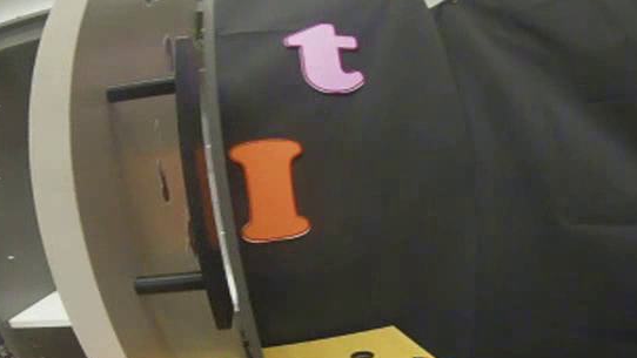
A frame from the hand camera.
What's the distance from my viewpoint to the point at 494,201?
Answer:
42.2 inches
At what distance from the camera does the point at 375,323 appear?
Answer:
40.8 inches
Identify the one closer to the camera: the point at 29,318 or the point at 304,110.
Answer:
the point at 29,318
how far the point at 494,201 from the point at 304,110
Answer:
24.7 inches
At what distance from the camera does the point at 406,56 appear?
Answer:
43.1 inches
